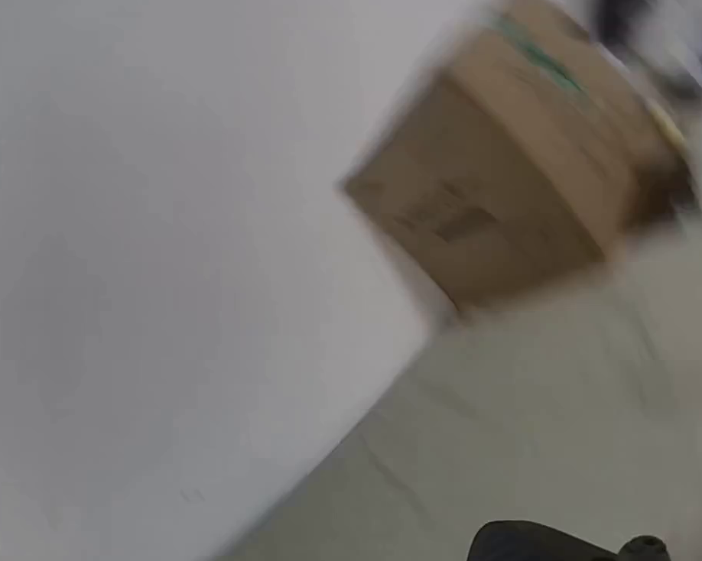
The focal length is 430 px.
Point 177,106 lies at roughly 45 in from the camera.
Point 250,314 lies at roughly 44 in from the camera.
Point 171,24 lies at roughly 46 in from the camera.
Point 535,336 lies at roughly 34 in from the camera.
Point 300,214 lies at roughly 48 in from the camera.
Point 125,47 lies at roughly 44 in from the camera.
